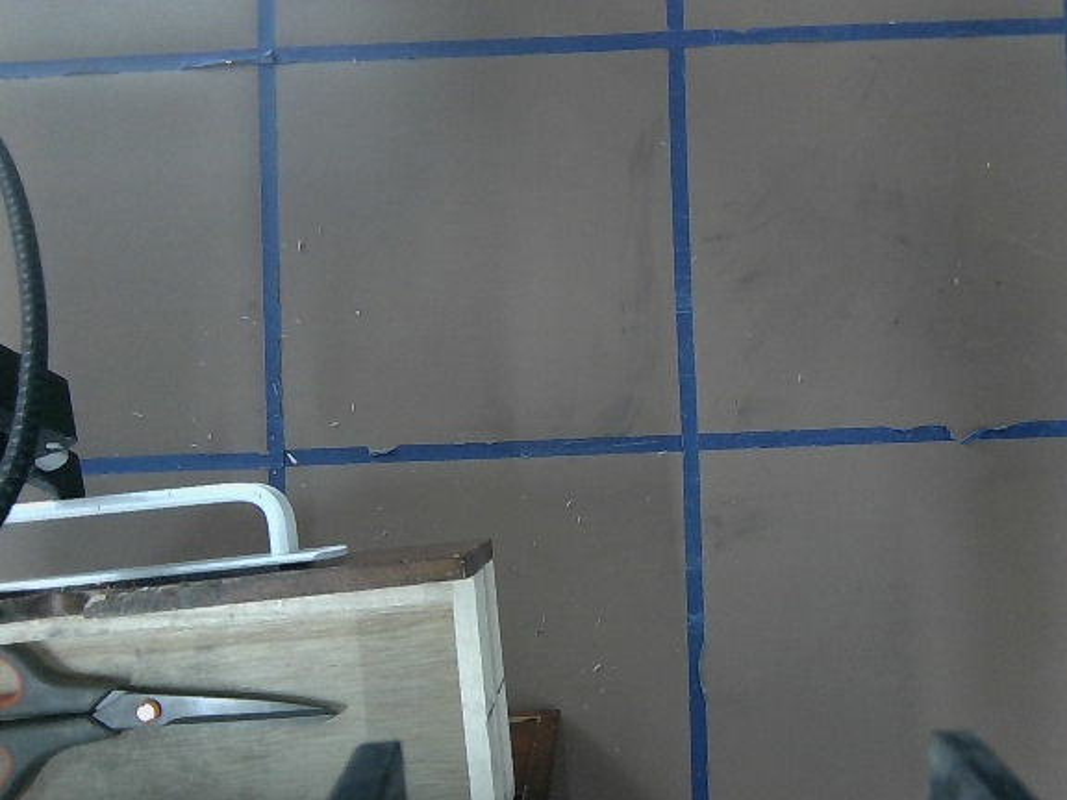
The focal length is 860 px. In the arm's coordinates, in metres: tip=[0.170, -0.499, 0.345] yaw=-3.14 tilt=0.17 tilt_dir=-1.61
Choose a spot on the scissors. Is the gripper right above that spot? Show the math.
Scissors: at (60, 712)
Going straight down, the gripper lands at: (620, 585)
Error right in the picture ≈ -0.217 m
Error up in the picture ≈ -0.027 m
Picture right, in the arm's axes = (cos(yaw), sin(yaw)) = (cos(-3.14), sin(-3.14)) = (-1.000, -0.002)
Picture up, in the arm's axes = (-sin(yaw), cos(yaw)) = (0.002, -1.000)
Move = error right · picture right + error up · picture up = -0.217 · (-1.000, -0.002) + (-0.027) · (0.002, -1.000) = (0.217, 0.027) m
Target = tip + move = (0.170, -0.499) + (0.217, 0.027) = (0.387, -0.472) m
Distance to move = √(0.217² + 0.027²) = 0.219 m
Lined up (within 0.02 m)? 0.219 ≥ 0.02, so no
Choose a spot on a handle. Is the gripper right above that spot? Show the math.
Handle: at (30, 745)
Going straight down, the gripper lands at: (620, 585)
Error right in the picture ≈ -0.228 m
Error up in the picture ≈ -0.039 m
Picture right, in the arm's axes = (cos(yaw), sin(yaw)) = (cos(-3.14), sin(-3.14)) = (-1.000, -0.002)
Picture up, in the arm's axes = (-sin(yaw), cos(yaw)) = (0.002, -1.000)
Move = error right · picture right + error up · picture up = -0.228 · (-1.000, -0.002) + (-0.039) · (0.002, -1.000) = (0.228, 0.039) m
Target = tip + move = (0.170, -0.499) + (0.228, 0.039) = (0.398, -0.460) m
Distance to move = √(0.228² + 0.039²) = 0.231 m
Lined up (within 0.02 m)? 0.231 ≥ 0.02, so no
